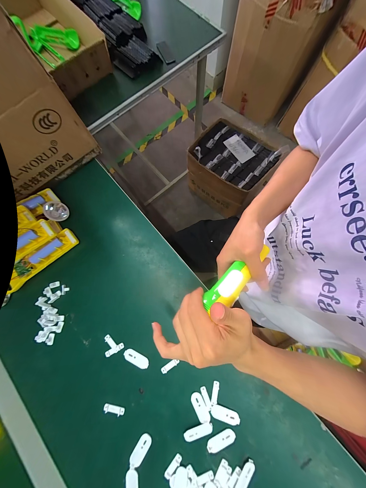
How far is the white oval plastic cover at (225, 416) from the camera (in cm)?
27.3
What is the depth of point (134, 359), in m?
0.296
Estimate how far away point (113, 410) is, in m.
0.279
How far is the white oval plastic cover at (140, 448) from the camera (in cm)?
26.6
